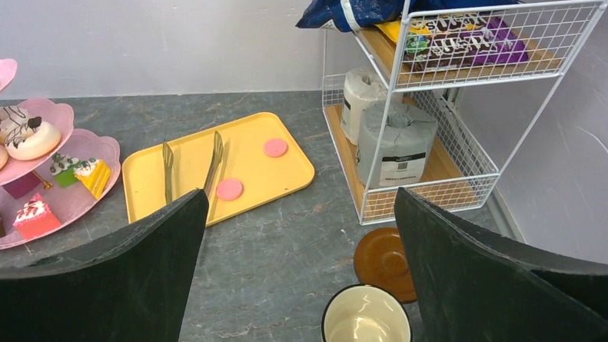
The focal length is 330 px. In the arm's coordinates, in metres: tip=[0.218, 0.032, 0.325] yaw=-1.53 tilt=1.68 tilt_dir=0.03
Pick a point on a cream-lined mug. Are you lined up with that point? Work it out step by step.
Cream-lined mug: at (366, 317)
Where the gripper would land if lowered straight down: below the image
Error right in the image ≈ 0.062 m
Error up in the image ≈ 0.052 m
Image right, in the arm's axes = (cos(yaw), sin(yaw)) = (cos(-1.53), sin(-1.53)) = (0.041, -0.999)
Image up, in the arm's axes = (-sin(yaw), cos(yaw)) = (0.999, 0.041)
Move = error right × image right + error up × image up = 0.062 × (0.041, -0.999) + 0.052 × (0.999, 0.041) = (0.054, -0.060) m
New position = tip + move = (0.218, 0.032) + (0.054, -0.060) = (0.272, -0.028) m
Distance to move = √(0.054² + (-0.060)²) = 0.081 m
Lined up (within 0.02 m)? 0.081 ≥ 0.02, so no
